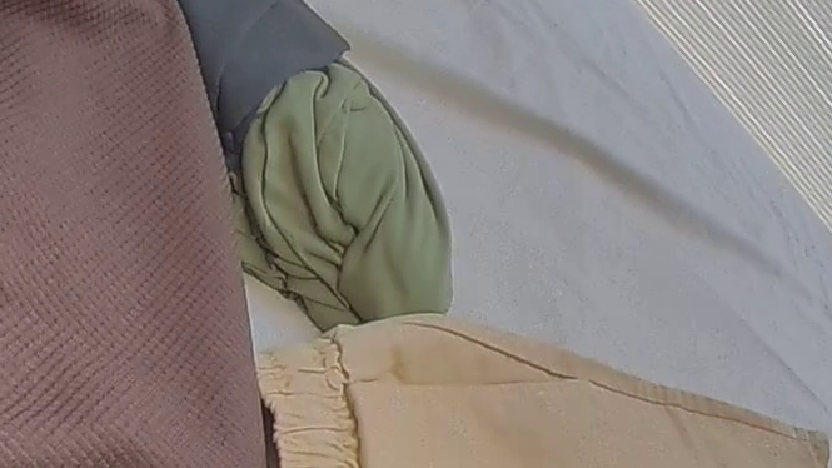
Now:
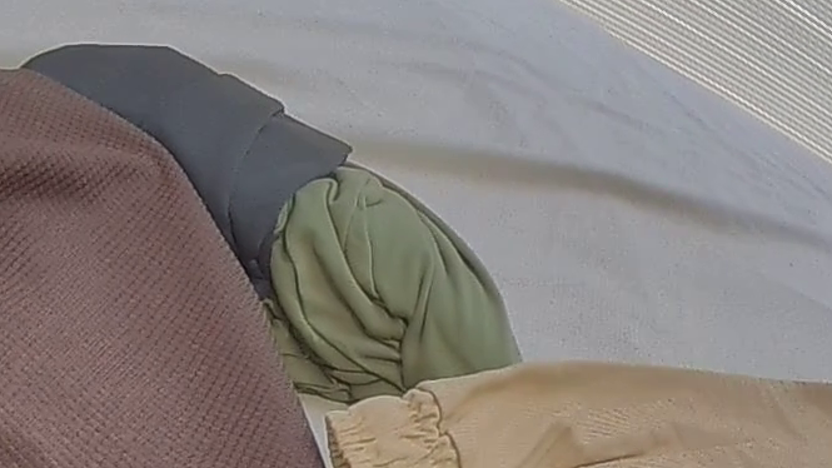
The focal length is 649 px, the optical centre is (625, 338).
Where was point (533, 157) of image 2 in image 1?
[518, 99]
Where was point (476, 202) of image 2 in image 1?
[451, 130]
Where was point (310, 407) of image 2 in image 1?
[251, 288]
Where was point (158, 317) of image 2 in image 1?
[130, 167]
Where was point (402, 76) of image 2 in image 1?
out of view
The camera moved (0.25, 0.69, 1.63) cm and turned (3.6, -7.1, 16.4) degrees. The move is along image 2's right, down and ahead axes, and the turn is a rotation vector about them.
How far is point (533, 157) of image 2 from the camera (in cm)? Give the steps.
Same point in image 1: (518, 99)
Lens distortion: too large to triangulate
Estimated depth ≈ 45.8 cm
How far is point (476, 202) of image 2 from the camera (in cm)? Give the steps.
Same point in image 1: (451, 130)
Lens distortion: too large to triangulate
Estimated depth ≈ 38.3 cm
